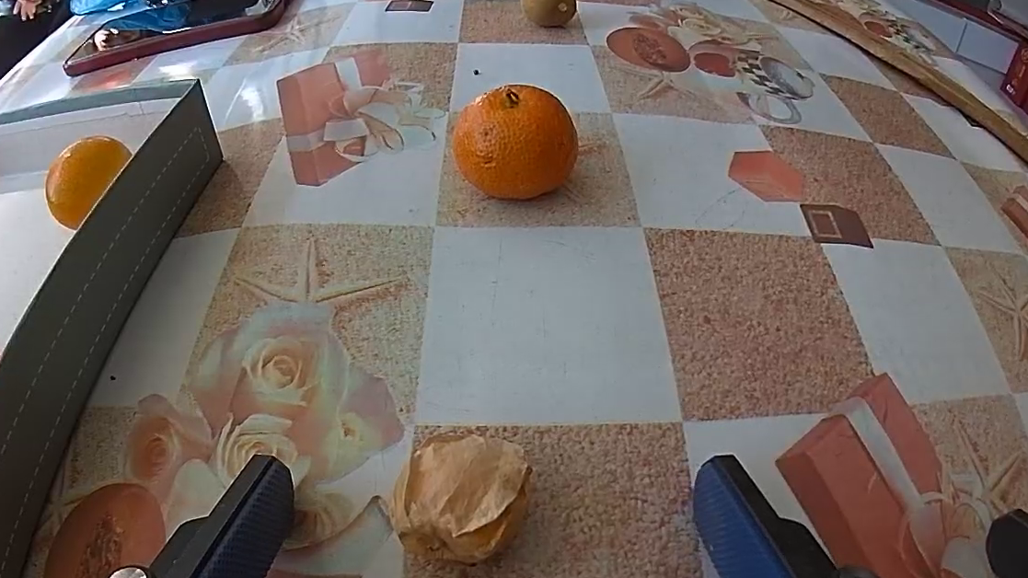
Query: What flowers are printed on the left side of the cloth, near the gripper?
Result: Pale roses are printed there.
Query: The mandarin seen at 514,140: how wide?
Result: 3.8 cm.
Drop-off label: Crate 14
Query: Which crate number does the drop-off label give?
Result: Crate 14
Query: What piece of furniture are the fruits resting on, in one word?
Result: Table
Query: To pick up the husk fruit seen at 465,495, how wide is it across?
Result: 2.5 cm.
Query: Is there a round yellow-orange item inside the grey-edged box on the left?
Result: Yes, there is a round yellow-orange item inside the box.
